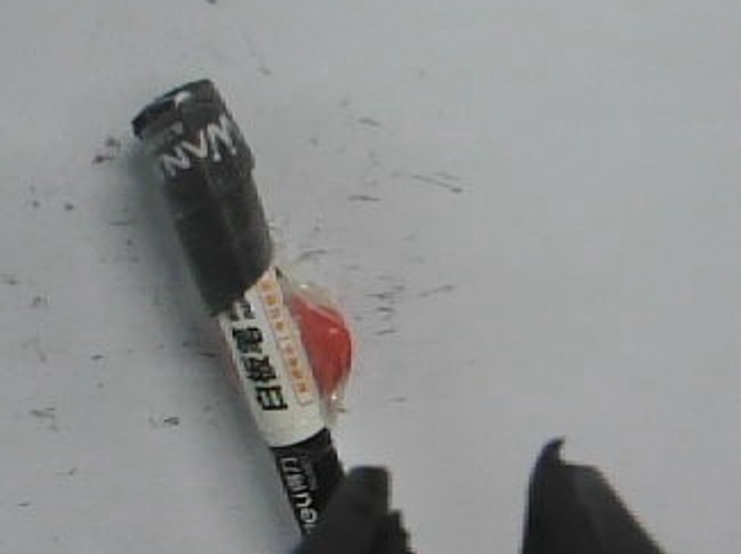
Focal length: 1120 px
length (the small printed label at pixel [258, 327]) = 36 mm
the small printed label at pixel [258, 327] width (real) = 15 mm
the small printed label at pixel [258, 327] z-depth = 246 mm
